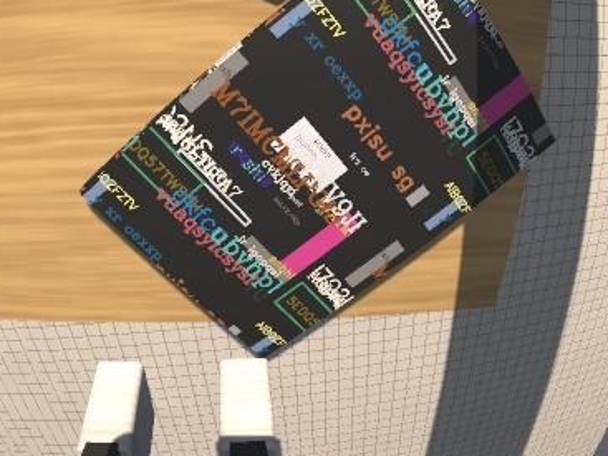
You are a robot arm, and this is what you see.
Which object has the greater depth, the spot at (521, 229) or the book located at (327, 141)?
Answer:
The farther one is the spot at (521, 229).
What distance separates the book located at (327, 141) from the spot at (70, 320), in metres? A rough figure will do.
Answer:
Straight line: 0.16 m.
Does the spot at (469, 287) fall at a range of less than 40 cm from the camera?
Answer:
yes
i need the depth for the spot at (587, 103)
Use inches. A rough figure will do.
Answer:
I'd estimate 9 in.
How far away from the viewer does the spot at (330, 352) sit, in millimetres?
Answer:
Looks like 284 mm.
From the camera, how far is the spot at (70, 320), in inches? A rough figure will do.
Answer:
Estimated at 10 in.
